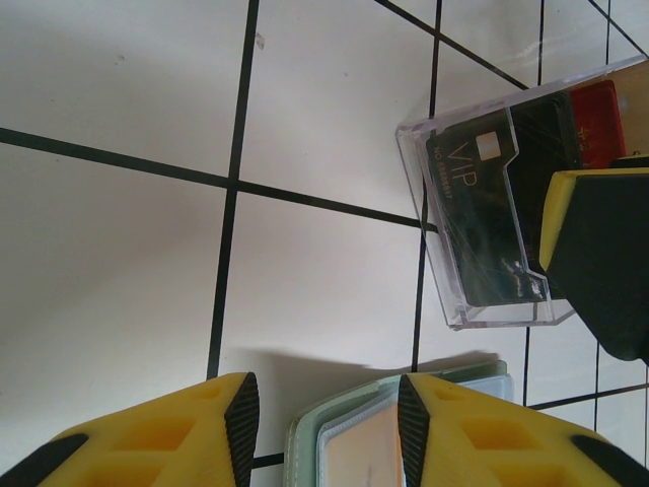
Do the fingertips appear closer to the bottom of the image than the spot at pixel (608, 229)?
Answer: yes
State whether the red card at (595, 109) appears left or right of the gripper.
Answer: right
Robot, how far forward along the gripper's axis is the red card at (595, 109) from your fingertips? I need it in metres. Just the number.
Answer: 0.114
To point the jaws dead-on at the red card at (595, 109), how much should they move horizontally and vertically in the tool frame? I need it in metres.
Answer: right: 0.117 and up: 0.049
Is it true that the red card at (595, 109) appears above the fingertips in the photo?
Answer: yes
